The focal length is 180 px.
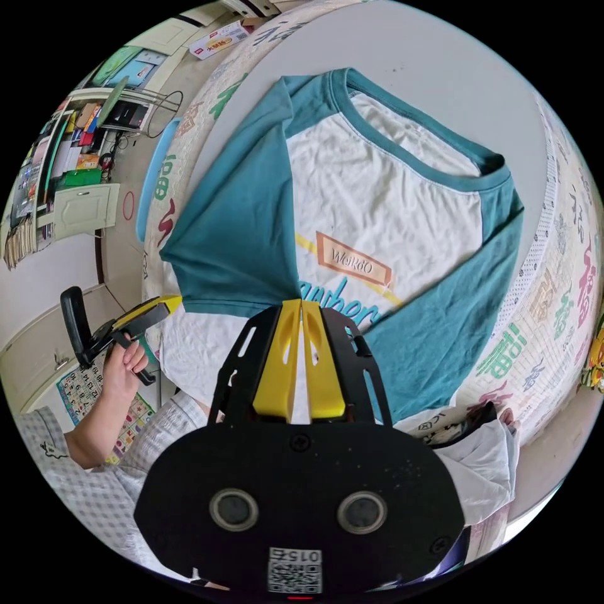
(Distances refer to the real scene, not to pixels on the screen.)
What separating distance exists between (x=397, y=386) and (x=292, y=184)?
297 mm

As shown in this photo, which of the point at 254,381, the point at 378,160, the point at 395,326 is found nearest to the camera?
the point at 254,381

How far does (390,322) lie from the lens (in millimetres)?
193

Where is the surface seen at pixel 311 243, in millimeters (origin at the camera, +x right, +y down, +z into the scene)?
(7, -68, 184)

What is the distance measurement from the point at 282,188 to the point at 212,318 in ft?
0.704

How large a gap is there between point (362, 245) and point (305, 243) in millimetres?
61

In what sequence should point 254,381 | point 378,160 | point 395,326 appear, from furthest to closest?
point 395,326, point 378,160, point 254,381

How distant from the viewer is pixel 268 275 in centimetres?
20.4

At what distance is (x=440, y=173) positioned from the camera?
0.386 ft

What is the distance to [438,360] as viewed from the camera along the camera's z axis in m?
0.194

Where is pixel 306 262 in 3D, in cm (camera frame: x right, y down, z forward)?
(0.2, -4.9, 19.3)

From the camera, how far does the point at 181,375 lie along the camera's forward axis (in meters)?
0.363

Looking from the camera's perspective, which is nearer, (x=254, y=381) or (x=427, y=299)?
(x=254, y=381)

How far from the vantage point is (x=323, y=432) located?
4.7 centimetres

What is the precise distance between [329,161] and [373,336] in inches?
8.03

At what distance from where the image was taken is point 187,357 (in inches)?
12.85

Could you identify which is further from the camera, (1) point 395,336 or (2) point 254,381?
(1) point 395,336

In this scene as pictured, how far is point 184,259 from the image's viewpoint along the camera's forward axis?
22.1 centimetres

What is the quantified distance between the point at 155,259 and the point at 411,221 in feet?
1.399

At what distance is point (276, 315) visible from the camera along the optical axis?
0.101 metres

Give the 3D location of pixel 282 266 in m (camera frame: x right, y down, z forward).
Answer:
(-0.025, -0.045, 0.196)

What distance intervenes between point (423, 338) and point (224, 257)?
0.271 metres
